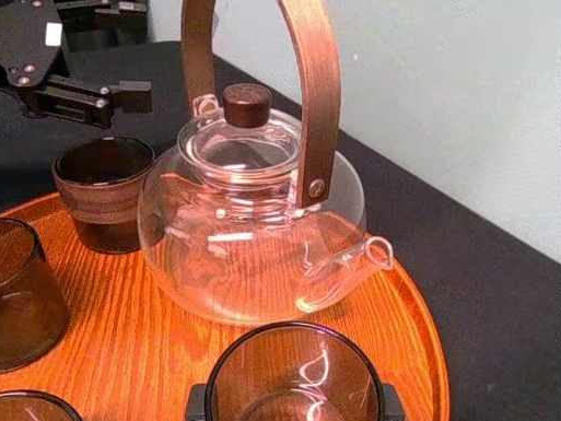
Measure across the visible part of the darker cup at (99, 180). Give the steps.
Real size ≈ 8.5 cm
Edges: (89, 248), (107, 138)
Size in pixels = √((107 − 89)² + (248 − 138)²) = 111 px
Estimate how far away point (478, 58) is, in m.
0.32
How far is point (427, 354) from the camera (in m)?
0.25
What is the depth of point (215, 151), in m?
0.24
